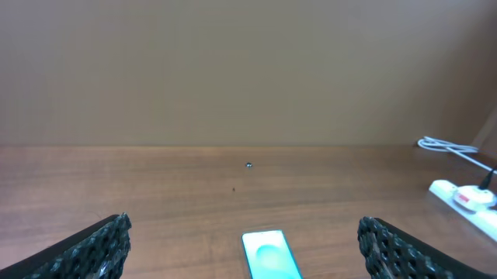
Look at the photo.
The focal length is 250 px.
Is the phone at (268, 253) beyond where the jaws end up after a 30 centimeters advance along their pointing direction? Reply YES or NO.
NO.
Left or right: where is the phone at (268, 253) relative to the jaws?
right
